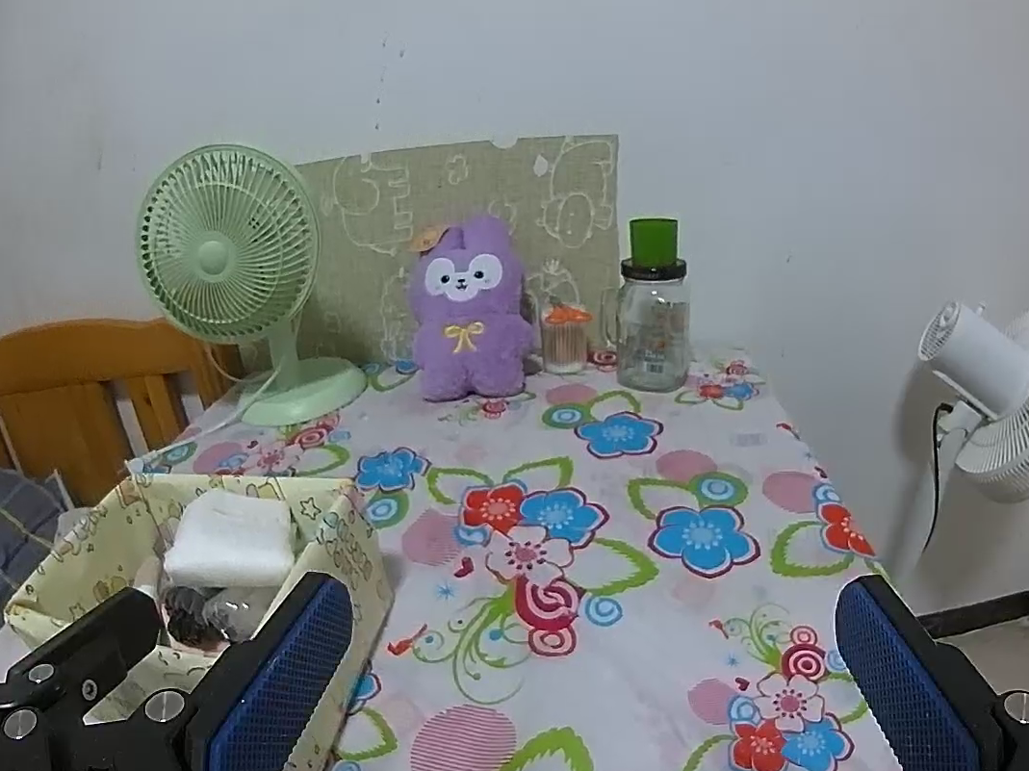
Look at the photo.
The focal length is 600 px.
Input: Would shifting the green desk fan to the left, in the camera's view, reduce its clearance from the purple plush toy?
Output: no
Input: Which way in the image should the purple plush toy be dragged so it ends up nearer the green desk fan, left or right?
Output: left
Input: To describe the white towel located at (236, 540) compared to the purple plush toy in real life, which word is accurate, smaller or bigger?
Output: smaller
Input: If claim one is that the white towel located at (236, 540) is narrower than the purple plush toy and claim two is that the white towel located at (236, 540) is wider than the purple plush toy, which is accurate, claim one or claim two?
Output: claim one
